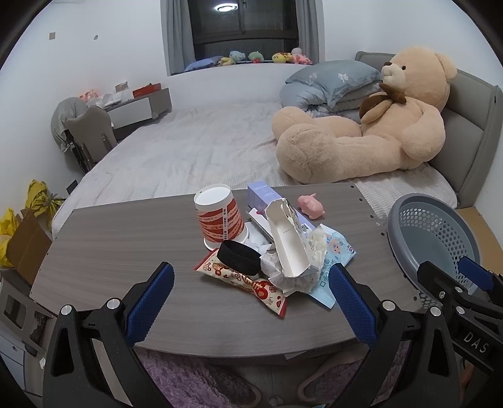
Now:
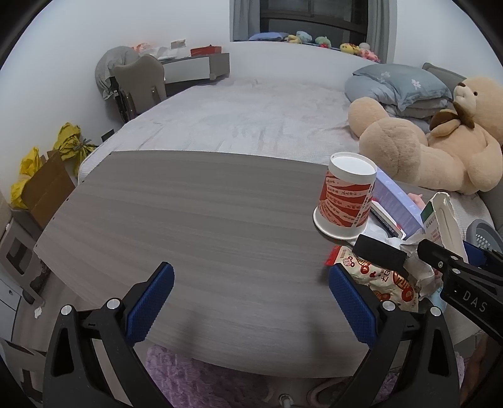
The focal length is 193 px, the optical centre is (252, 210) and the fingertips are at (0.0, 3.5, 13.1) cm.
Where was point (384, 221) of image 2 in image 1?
[263, 229]
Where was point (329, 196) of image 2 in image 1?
[200, 223]
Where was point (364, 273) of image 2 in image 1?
[219, 275]
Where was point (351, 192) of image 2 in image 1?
[209, 218]
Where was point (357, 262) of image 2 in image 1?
[212, 267]
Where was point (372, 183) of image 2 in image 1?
[225, 206]
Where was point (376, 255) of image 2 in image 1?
[226, 260]
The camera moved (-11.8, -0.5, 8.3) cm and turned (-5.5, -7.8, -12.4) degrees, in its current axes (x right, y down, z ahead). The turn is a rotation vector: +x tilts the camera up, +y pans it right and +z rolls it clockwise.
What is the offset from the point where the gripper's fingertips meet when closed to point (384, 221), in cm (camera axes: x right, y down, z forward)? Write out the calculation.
Match in image 1: (263, 229)
Lens distortion: too large to triangulate
Depth ≈ 21.1 cm
Right of the camera ≈ 17.4 cm
Down from the camera ≈ 1.4 cm
From the fingertips = (right, down, depth) - fingertips = (17.4, 1.4, 21.1) - (0.0, 3.5, 13.1) = (17.4, -2.1, 8.0) cm
Between the fingers? no
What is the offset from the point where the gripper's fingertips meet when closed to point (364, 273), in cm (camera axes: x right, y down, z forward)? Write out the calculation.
Match in image 1: (219, 275)
Lens distortion: too large to triangulate
Depth ≈ 14.4 cm
Right of the camera ≈ 10.0 cm
Down from the camera ≈ 5.7 cm
From the fingertips = (right, down, depth) - fingertips = (10.0, 5.7, 14.4) - (0.0, 3.5, 13.1) = (10.0, 2.2, 1.3) cm
Between the fingers? no
